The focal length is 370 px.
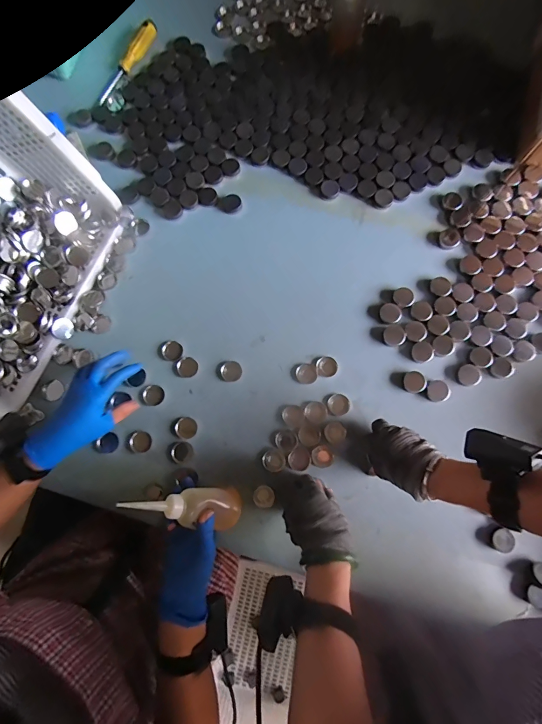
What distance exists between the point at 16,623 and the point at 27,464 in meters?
0.188

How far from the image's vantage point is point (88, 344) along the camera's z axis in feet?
2.032

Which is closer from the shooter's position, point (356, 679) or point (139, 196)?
point (356, 679)

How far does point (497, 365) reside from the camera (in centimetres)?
59.6

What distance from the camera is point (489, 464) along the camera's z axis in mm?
400

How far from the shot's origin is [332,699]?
33.3cm

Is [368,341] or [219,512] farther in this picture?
[368,341]

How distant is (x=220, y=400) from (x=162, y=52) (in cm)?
70.8

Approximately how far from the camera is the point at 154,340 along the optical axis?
0.616 m

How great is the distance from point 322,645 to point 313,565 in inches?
3.51

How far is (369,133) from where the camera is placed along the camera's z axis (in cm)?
68.2

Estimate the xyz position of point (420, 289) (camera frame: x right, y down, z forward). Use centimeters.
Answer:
(25.4, -12.3, 62.5)

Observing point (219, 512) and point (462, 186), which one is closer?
point (219, 512)

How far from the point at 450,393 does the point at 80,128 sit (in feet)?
2.702

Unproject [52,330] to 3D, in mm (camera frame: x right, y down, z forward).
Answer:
(-360, -53, 608)

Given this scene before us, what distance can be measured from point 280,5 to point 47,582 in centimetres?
113.9

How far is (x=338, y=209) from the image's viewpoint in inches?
26.05

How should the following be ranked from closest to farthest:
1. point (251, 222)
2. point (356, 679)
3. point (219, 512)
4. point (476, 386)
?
point (356, 679) < point (219, 512) < point (476, 386) < point (251, 222)

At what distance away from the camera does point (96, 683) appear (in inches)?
15.54

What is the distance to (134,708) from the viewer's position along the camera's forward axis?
425 millimetres

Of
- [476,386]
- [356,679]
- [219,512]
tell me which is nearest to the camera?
[356,679]

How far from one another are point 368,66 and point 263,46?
0.699ft

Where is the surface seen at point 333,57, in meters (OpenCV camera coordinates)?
(0.120, -0.589, 0.715)
